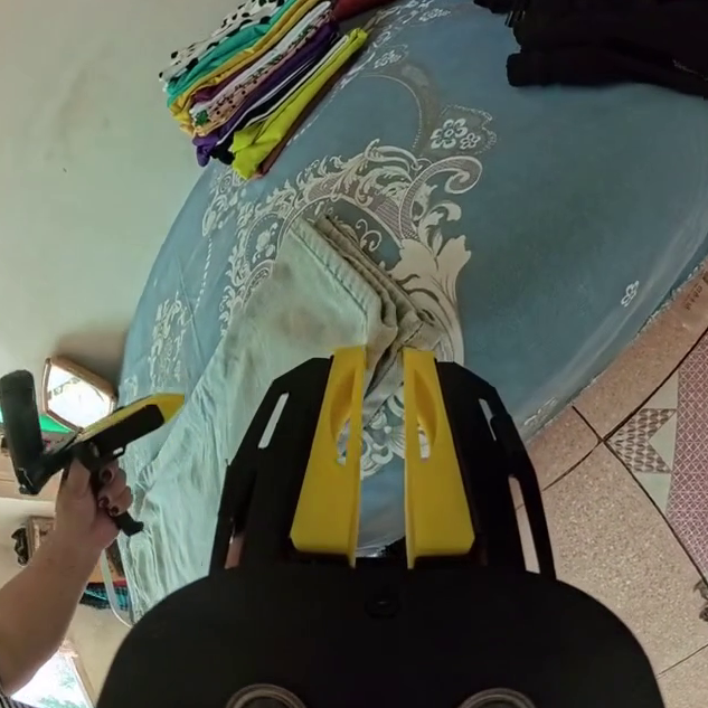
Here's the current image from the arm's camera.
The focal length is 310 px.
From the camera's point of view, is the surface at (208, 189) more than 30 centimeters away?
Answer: Yes
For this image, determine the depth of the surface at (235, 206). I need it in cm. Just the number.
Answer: 58.6
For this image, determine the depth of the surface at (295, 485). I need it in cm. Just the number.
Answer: 7.1
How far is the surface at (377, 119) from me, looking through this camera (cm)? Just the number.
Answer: 34.2
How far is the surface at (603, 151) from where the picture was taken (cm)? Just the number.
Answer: 15.6
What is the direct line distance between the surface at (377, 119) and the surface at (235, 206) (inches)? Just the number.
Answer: 14.3
